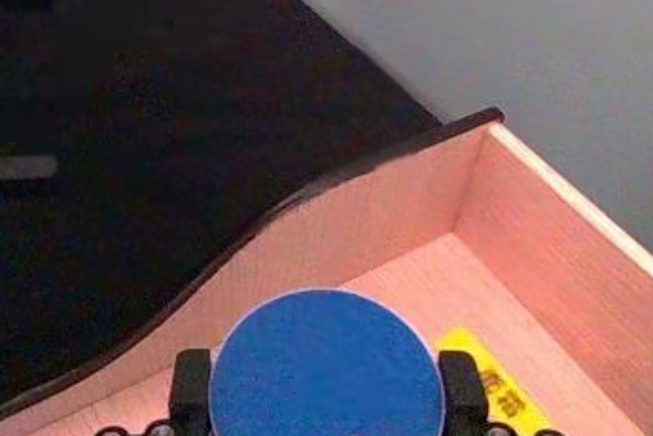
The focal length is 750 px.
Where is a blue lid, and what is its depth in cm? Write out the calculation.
Pixel: (326, 389)
Endpoints: (211, 400), (441, 400)
Span in the image = 441 − 211 = 230 px
Real span ≈ 4.6 cm
Depth = focal length × real span / span in the image = 750 × 4.6 / 230 = 15.0 cm
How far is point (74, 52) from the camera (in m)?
0.477
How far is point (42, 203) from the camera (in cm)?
38.5
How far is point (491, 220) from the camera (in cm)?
25.7
